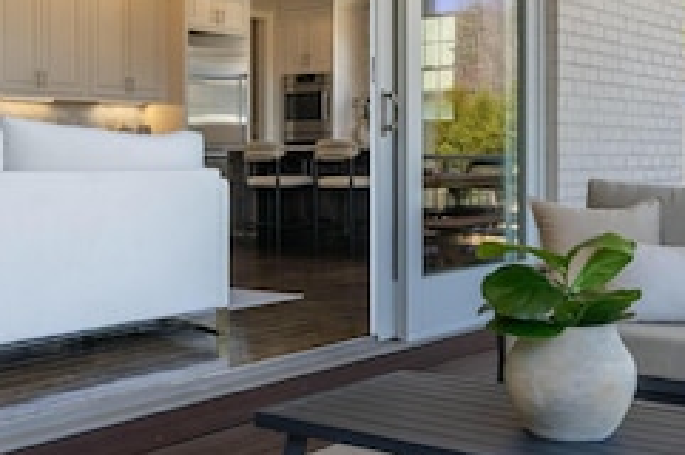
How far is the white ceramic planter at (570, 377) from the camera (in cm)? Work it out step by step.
Edges: (502, 380), (637, 380)
Actual size ≈ 24.3 cm
Size in pixels = 637 − 502 = 135 px
Focal length ≈ 1060 px
Distance = focal length × actual size ÷ size in pixels = 1060 × 24.3 ÷ 135 = 190.8 cm
